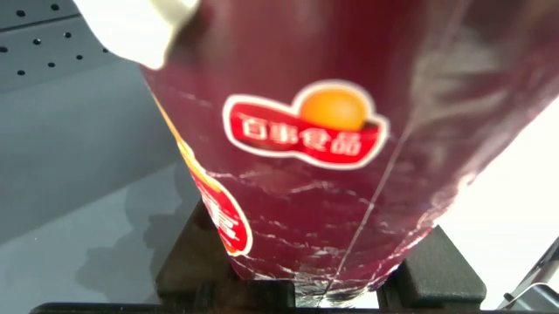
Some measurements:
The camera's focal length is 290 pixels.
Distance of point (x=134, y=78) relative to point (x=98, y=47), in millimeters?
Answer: 43 mm
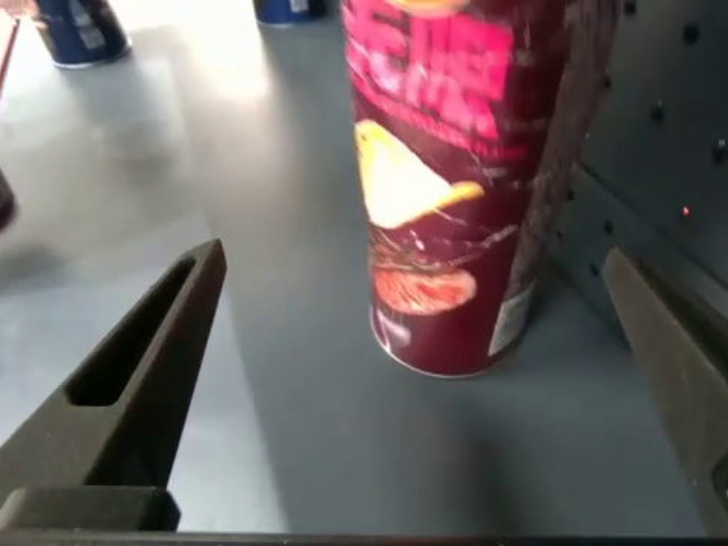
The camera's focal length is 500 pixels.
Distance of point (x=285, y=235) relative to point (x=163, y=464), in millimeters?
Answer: 198 mm
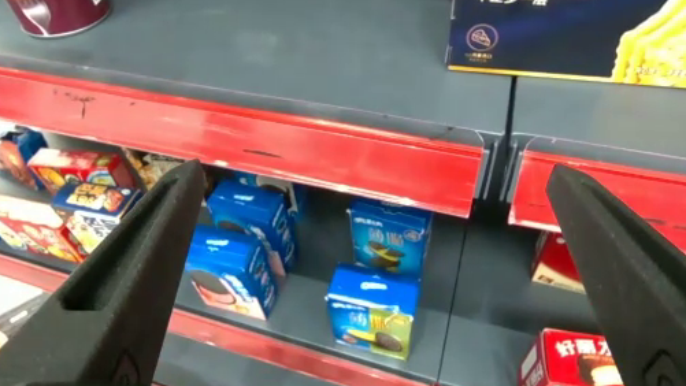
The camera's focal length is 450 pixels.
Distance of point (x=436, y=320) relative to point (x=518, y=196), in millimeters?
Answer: 391 mm
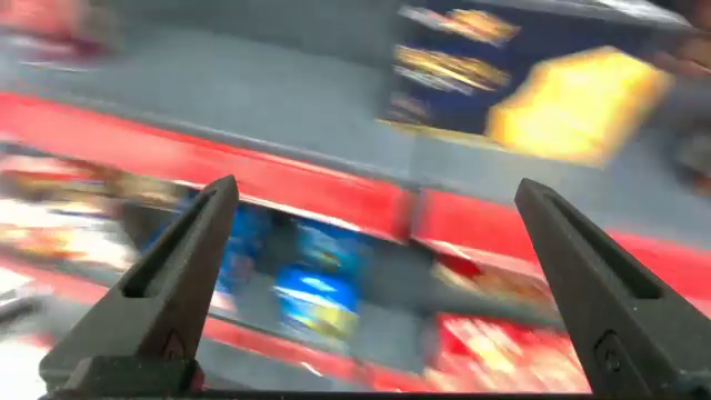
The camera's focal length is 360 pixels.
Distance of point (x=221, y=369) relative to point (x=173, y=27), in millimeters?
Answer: 542 mm
